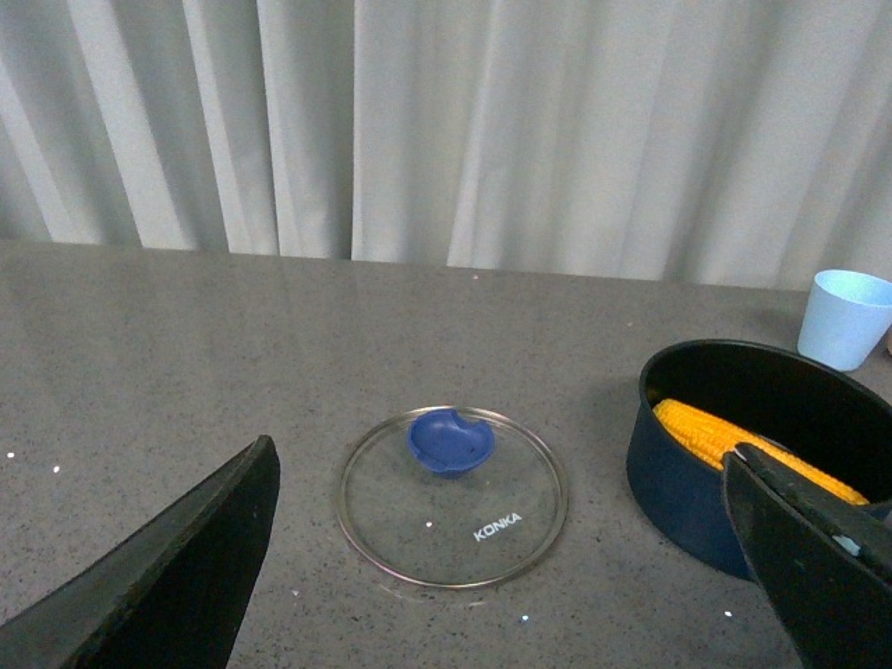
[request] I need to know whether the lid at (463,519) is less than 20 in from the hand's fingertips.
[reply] yes
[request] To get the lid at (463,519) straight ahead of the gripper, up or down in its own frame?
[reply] down
